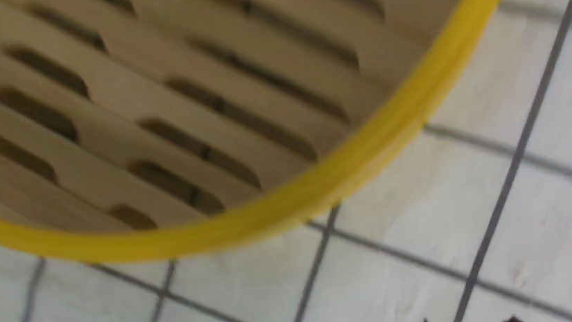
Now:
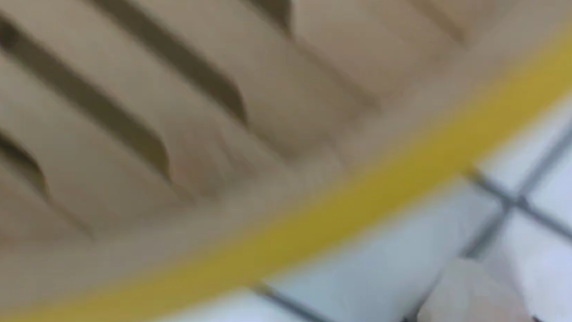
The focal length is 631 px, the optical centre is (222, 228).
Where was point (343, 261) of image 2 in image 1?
[423, 223]
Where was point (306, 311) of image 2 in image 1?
[409, 258]
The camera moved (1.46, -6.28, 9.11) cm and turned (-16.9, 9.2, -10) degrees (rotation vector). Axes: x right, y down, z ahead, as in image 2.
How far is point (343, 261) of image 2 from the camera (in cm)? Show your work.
Same point in image 1: (423, 223)
Lens distortion: small
Without the rotation = (423, 223) rotated by (16.9, -9.2, 10) degrees = (335, 62)
Disparity in y = 62 − 261 = -199 px
Pixels from centre = 62 − 228 = -166 px
Depth = (focal length × move down − pixels from centre × move ahead) / disparity = (631 × (-6.28) − (-166) × 9.11) / (-199) = (-3962.68 − (-1512.26)) / (-199) = -2450.42 / (-199) = 12.3 cm
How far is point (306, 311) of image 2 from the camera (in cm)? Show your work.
Same point in image 1: (409, 258)
Lens distortion: small
Without the rotation = (409, 258) rotated by (16.9, -9.2, 10) degrees = (314, 95)
Disparity in y = 95 − 311 = -216 px
Pixels from centre = 95 − 228 = -133 px
Depth = (focal length × move down − pixels from centre × move ahead) / disparity = (631 × (-6.28) − (-133) × 9.11) / (-216) = (-3962.68 − (-1211.63)) / (-216) = -2751.05 / (-216) = 12.7 cm
